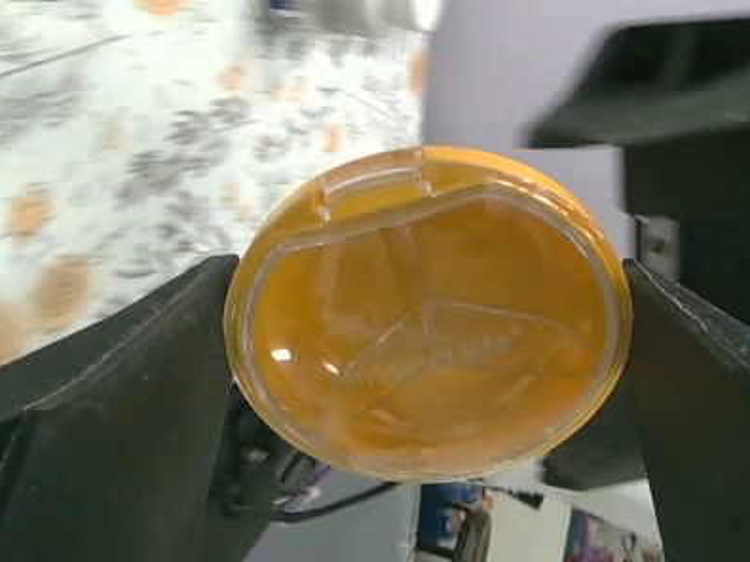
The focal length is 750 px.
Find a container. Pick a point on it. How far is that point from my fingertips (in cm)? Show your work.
Where the fingertips would meet: pixel (430, 279), depth ≈ 14.9 cm
Container: pixel (428, 306), depth ≈ 13.2 cm
Ahead = object depth − fingertip depth = 13.2 − 14.9 = -1.7 cm
Right of the fingertips ≈ 0.0 cm
Down from the fingertips ≈ 0.3 cm
Distance = √(ahead² + right² + down²) = √((-1.7)² + 0.0² + 0.3²) = 1.7 cm
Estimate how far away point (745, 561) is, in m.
0.09
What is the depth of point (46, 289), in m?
0.28
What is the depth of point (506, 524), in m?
2.65
